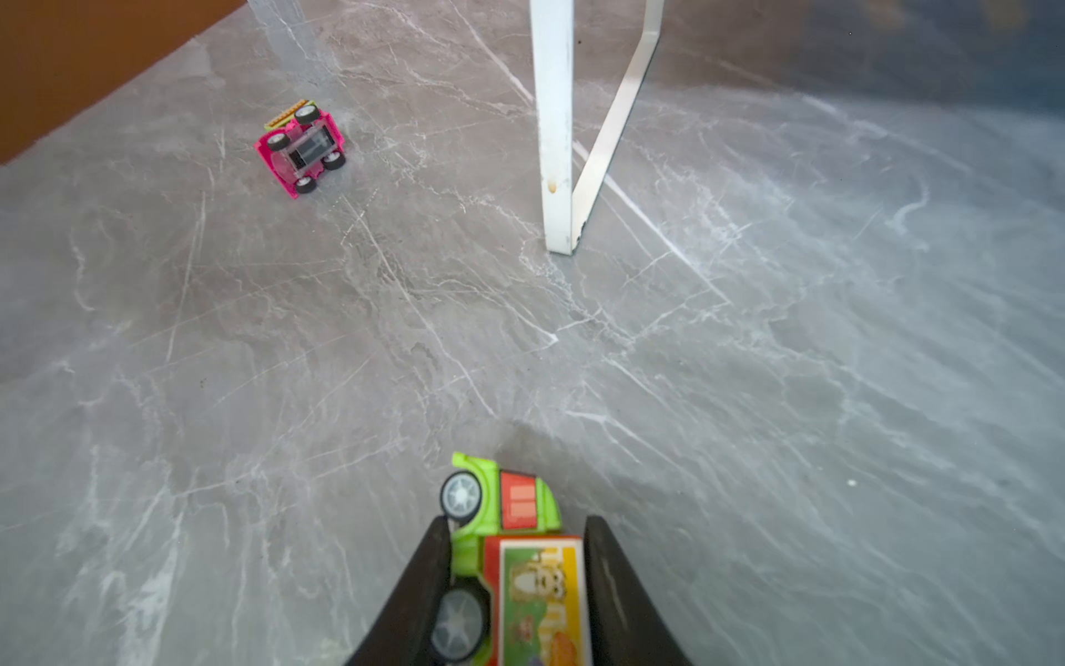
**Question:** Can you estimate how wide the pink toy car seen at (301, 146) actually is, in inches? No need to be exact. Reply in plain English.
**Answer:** The breadth of the pink toy car seen at (301, 146) is about 2 in.

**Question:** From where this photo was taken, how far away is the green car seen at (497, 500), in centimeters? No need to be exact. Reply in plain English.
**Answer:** The distance between the lens and the green car seen at (497, 500) is 9 cm.

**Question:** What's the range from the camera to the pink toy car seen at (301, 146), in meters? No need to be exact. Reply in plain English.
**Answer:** The range from the camera to the pink toy car seen at (301, 146) is 0.21 m.

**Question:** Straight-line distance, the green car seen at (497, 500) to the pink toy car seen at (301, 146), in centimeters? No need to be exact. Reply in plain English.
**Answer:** Taking depth into account, the green car seen at (497, 500) and the pink toy car seen at (301, 146) are 21 cm apart.

